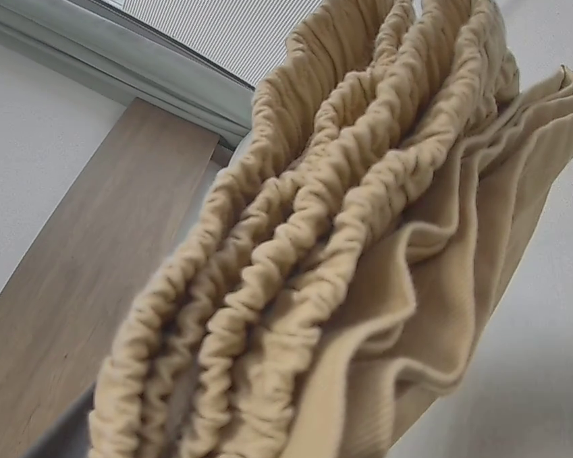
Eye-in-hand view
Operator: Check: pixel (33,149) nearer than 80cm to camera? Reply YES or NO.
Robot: NO.
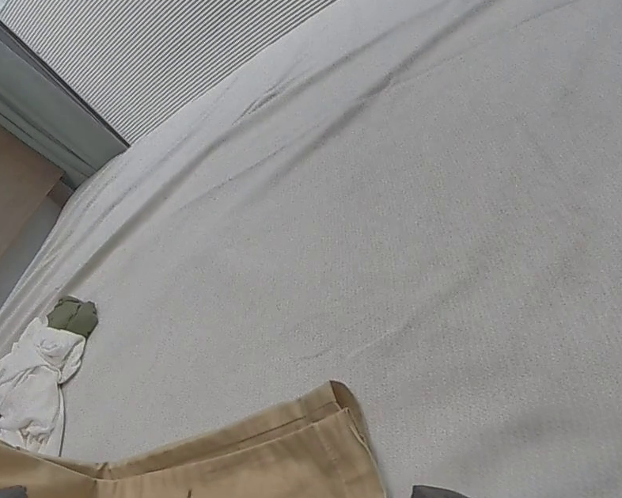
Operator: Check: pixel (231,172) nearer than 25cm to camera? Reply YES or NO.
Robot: NO.
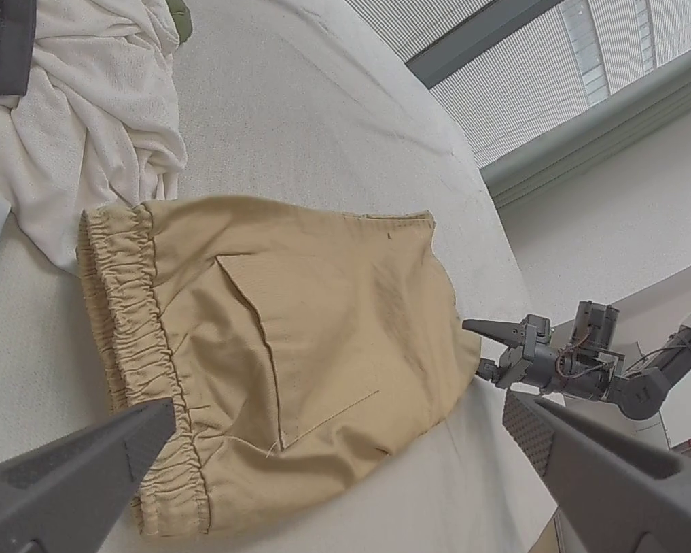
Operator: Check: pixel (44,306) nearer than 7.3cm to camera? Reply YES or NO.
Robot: NO.
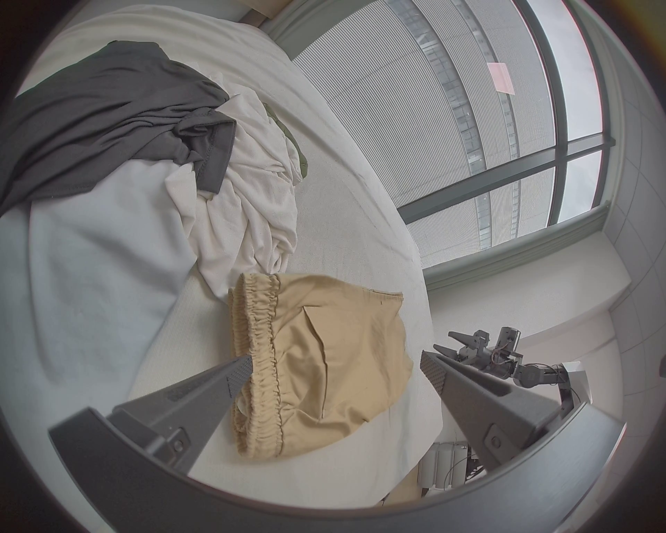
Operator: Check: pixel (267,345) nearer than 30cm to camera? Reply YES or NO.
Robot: YES.
